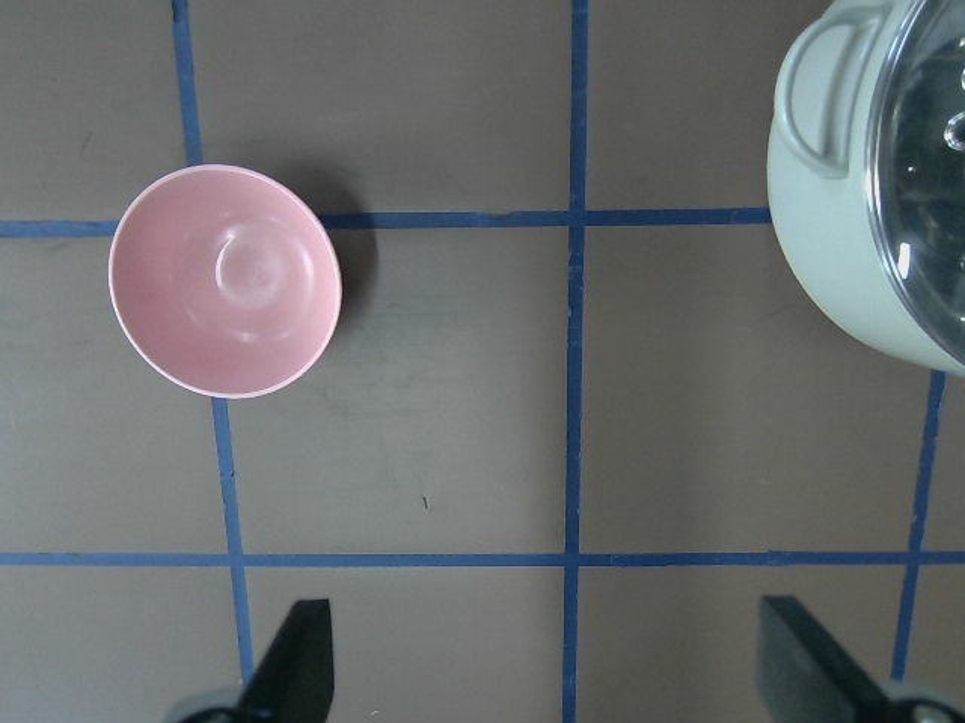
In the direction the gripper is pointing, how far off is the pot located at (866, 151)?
6.3 inches
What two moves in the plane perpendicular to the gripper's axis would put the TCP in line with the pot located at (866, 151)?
Right: 6.1 inches / up: 5.3 inches
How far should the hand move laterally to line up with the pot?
Right: 6.1 inches
